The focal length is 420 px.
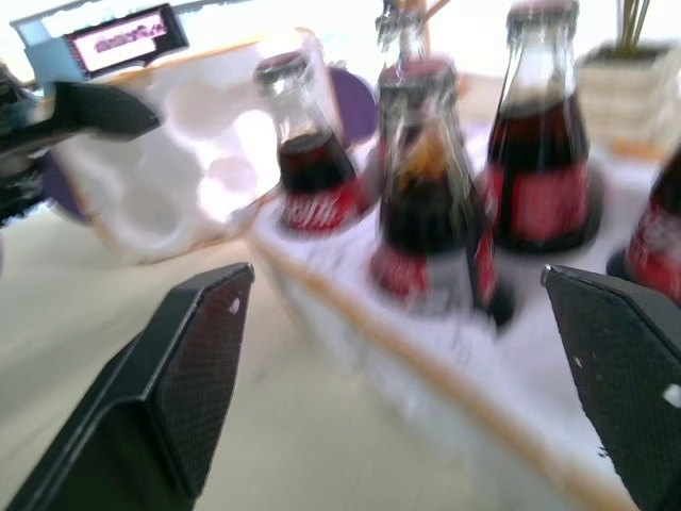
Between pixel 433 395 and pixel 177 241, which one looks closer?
pixel 433 395

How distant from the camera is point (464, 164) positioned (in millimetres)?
175

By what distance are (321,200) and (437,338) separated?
108mm

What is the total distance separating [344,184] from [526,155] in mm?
98

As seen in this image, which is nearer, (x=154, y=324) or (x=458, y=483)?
(x=154, y=324)

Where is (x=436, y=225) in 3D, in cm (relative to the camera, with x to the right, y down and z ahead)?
(4.2, -1.2, 17.6)

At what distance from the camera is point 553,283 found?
0.318 ft

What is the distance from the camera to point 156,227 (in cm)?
41.5

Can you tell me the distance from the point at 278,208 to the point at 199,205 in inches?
6.43

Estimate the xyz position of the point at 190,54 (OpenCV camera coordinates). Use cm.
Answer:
(-12.1, -16.6, 34.7)

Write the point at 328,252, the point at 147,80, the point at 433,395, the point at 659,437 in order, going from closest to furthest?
the point at 659,437
the point at 433,395
the point at 328,252
the point at 147,80

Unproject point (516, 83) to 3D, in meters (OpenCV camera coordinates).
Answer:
(0.082, -0.078, 0.189)

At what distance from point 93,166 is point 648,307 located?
1.370ft

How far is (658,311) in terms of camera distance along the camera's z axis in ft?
0.227

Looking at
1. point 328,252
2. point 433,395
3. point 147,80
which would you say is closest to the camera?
point 433,395

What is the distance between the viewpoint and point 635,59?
409mm

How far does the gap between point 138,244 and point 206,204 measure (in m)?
0.077

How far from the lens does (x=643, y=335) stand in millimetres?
66

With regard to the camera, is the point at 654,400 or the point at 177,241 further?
the point at 177,241

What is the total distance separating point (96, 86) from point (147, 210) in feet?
0.677

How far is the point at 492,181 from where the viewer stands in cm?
21.4

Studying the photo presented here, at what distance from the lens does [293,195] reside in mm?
241

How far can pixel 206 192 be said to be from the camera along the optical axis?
414 mm
